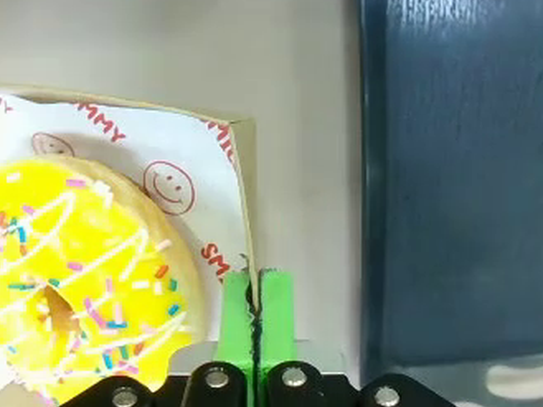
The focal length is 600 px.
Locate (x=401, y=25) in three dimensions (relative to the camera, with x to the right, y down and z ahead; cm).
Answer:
(7.7, -10.3, 33.3)

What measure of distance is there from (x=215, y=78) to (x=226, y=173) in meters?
0.22

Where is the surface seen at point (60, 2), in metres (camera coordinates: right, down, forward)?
(-0.128, -0.120, 0.333)

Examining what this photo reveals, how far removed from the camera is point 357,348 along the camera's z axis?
433mm

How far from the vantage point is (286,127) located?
1.194 feet

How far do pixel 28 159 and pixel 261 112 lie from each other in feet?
0.73

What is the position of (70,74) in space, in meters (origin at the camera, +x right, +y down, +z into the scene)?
(-0.126, -0.079, 0.353)

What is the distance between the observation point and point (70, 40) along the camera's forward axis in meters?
0.34

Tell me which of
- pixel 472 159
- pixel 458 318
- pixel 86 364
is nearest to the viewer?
pixel 86 364

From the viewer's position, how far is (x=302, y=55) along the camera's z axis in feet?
1.12

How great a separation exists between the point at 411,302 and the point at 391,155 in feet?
0.37

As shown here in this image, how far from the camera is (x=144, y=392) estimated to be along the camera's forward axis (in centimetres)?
10.5

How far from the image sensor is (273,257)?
40.6 cm

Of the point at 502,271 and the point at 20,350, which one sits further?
the point at 502,271

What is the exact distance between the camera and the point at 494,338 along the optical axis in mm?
430

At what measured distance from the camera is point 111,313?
0.525 ft

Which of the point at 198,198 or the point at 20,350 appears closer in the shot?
the point at 198,198

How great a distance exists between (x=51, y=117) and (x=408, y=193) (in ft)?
0.89

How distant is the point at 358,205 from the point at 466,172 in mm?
73

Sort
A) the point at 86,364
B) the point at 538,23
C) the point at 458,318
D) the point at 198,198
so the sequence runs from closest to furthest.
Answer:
the point at 198,198, the point at 86,364, the point at 538,23, the point at 458,318

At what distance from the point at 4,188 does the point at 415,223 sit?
28.9cm

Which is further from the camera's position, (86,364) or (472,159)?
(472,159)

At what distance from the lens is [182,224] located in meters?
0.15
